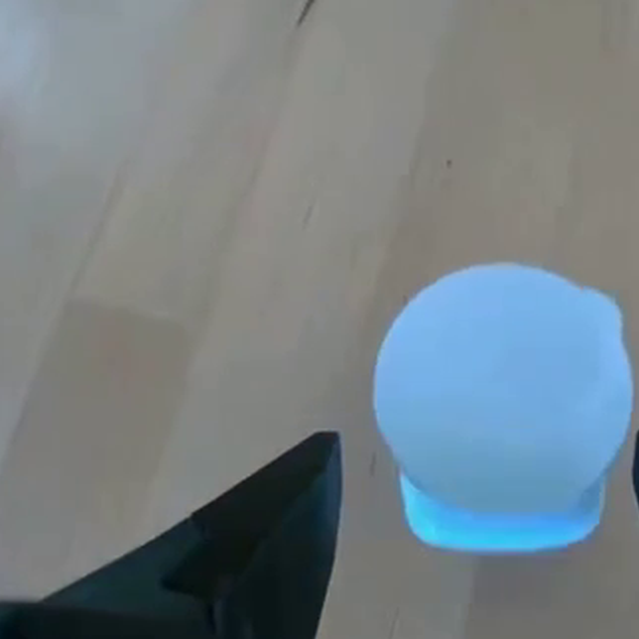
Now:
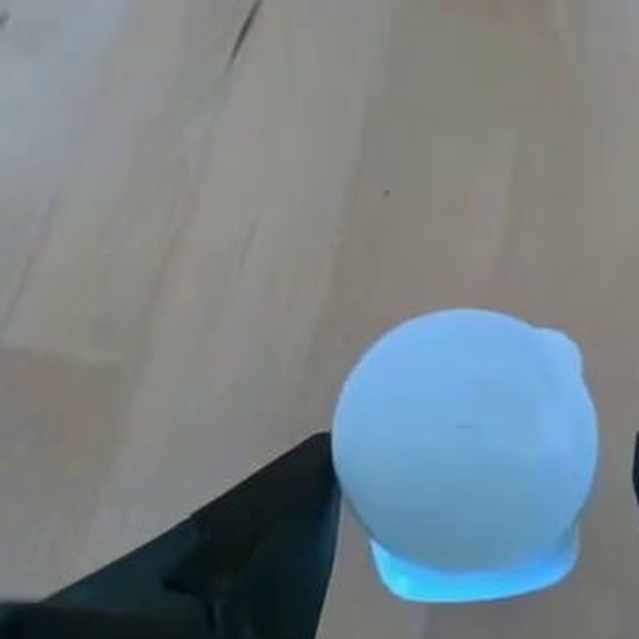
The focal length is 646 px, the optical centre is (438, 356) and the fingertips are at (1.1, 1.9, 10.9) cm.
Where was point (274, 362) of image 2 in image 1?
[331, 325]
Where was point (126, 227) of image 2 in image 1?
[192, 189]
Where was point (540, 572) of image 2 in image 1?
[565, 527]
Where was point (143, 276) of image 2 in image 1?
[209, 237]
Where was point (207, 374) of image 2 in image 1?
[266, 335]
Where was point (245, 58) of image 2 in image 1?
[308, 29]
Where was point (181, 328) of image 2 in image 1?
[244, 288]
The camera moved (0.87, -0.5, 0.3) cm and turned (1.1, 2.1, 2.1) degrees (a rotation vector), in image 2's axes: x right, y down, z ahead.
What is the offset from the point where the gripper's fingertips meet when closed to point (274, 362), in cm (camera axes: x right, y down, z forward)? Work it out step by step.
In image 1: (331, 325)
Lens distortion: small
Without the rotation = (331, 325) rotated by (-1.1, -2.1, -2.1) degrees = (306, 342)
Disparity in x = 306 - 274 = 32 px
Pixels from centre = 306 - 438 = -132 px
Depth = (focal length * move right - pixels from centre * move ahead) / disparity = (646 * 0.87 - (-132) * 0.3) / 32 = (562.02 - (-39.6)) / 32 = 601.62 / 32 = 18.8 cm
Right of the camera = (x - centre x) * depth / focal length = (274 - 438) * 18.8 / 646 = -4.8 cm
Down from the camera = (y - centre y) * depth / focal length = (362 - 356) * 18.8 / 646 = 0.2 cm
From the fingertips = (right, down, depth) - fingertips = (-4.8, 0.2, 18.8) - (1.1, 1.9, 10.9) = (-5.9, -1.7, 7.9) cm
If I closed now, would that point be between the fingertips? no
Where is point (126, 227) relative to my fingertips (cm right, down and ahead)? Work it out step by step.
In image 1: (192, 189)
Lens distortion: small
Without the rotation = (192, 189) rotated by (-1.1, -2.1, -2.1) degrees = (160, 209)
Disparity in x = 160 - 126 = 34 px
Pixels from centre = 160 - 438 = -278 px
Depth = (focal length * move right - pixels from centre * move ahead) / disparity = (646 * 0.87 - (-278) * 0.3) / 34 = (562.02 - (-83.4)) / 34 = 645.42 / 34 = 19.0 cm
Right of the camera = (x - centre x) * depth / focal length = (126 - 438) * 19.0 / 646 = -9.2 cm
Down from the camera = (y - centre y) * depth / focal length = (227 - 356) * 19.0 / 646 = -3.8 cm
From the fingertips = (right, down, depth) - fingertips = (-9.2, -3.8, 19.0) - (1.1, 1.9, 10.9) = (-10.3, -5.7, 8.1) cm
If I closed now, would that point be between the fingertips? no
